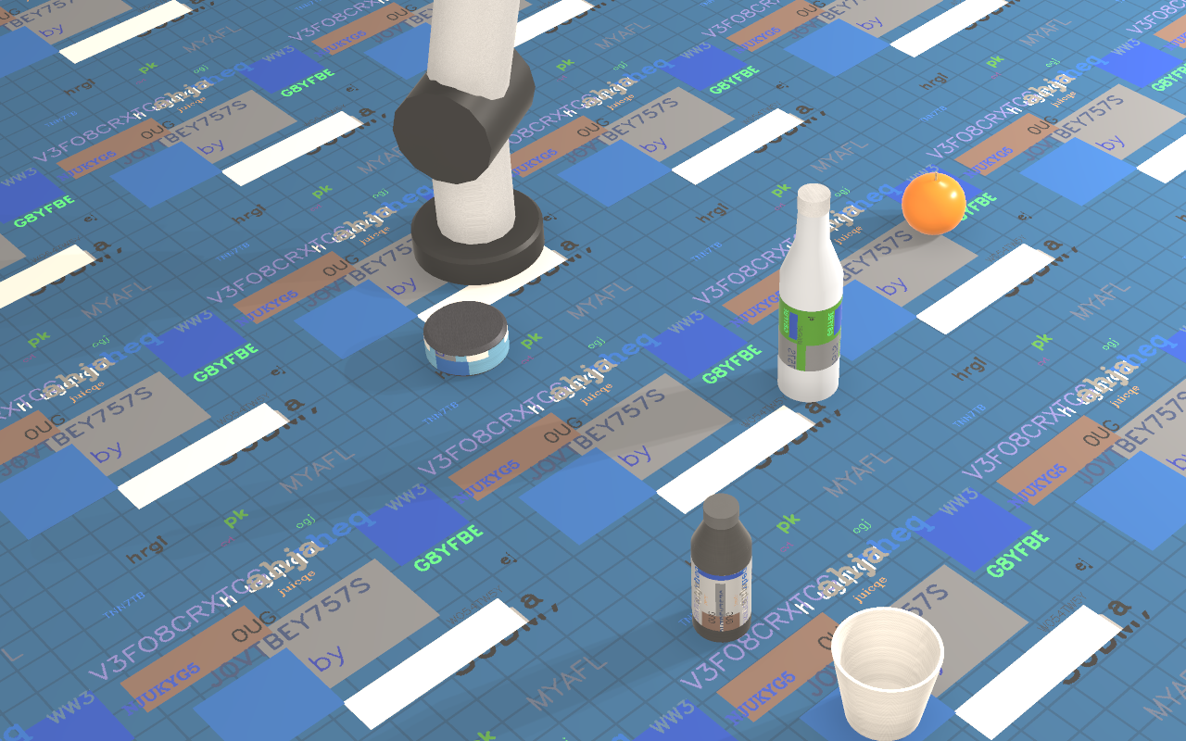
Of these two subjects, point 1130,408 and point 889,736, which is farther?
point 1130,408

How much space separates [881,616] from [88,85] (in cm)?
128.8

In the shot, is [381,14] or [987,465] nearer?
[987,465]

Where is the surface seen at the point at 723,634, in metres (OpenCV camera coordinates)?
(0.112, 0.227, 1.754)

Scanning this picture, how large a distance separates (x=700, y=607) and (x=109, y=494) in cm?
59.0

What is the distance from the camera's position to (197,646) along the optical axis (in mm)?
1785

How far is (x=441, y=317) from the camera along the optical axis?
80.95 inches

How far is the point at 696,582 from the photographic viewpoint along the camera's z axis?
68.04 inches

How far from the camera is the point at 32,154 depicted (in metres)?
2.370

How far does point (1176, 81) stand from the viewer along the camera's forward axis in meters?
2.375

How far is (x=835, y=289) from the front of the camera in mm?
1904

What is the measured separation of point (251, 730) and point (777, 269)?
2.518 ft

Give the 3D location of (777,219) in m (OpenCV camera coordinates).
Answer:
(0.201, -0.164, 2.210)

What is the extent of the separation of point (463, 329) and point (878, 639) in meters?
0.571

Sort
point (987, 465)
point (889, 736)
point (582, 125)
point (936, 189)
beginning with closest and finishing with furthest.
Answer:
point (889, 736)
point (987, 465)
point (936, 189)
point (582, 125)

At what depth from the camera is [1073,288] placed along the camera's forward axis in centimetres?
210.0

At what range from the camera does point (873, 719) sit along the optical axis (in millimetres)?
1649
